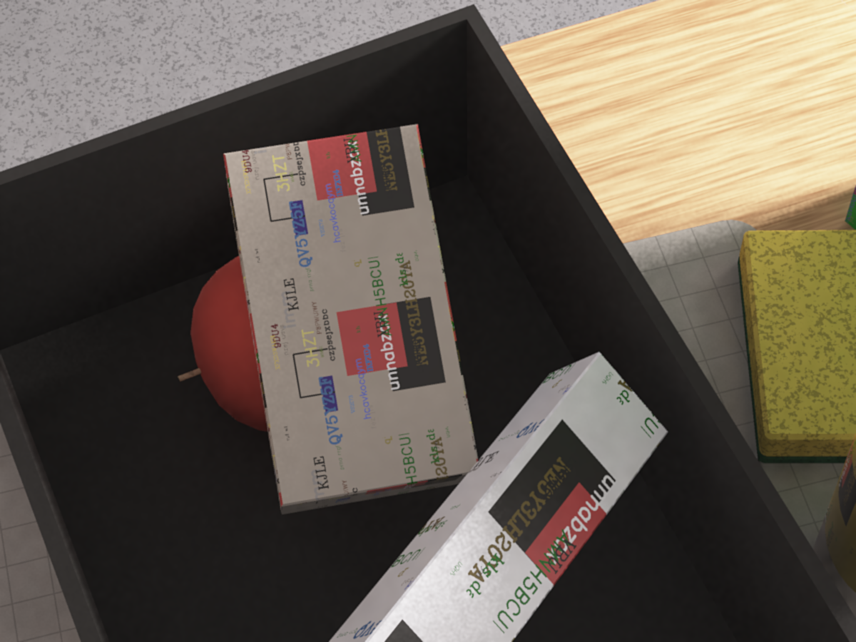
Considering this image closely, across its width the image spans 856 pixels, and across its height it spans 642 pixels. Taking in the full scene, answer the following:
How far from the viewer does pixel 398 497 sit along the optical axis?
2.672ft

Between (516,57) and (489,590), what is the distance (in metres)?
0.394

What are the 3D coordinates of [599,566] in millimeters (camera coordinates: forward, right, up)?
(794, 76, -108)

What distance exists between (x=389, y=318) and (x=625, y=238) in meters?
0.224

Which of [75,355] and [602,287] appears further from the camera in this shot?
[75,355]

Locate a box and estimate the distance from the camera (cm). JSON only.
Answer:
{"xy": [350, 318], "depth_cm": 70.5}

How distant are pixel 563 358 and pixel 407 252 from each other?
0.164 metres

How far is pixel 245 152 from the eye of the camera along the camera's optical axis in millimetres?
712

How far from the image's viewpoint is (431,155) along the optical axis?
0.884m

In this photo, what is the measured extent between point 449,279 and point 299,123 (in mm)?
113

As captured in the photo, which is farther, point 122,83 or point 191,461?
point 122,83

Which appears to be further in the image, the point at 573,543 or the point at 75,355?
the point at 75,355

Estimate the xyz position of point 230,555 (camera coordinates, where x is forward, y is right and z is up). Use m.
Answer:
(0.801, -0.088, -0.104)

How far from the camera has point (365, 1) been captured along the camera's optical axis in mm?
1972

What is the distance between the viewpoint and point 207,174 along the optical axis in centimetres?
82.1

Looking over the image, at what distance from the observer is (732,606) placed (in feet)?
2.503

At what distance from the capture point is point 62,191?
78.8 centimetres

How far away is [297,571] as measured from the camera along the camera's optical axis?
2.611ft
